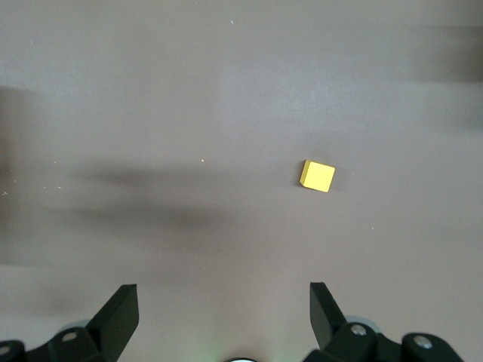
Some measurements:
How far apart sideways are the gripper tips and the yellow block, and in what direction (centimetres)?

15.7 cm right

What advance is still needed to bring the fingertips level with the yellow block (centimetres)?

39.7 cm

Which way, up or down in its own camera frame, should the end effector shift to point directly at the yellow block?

Up

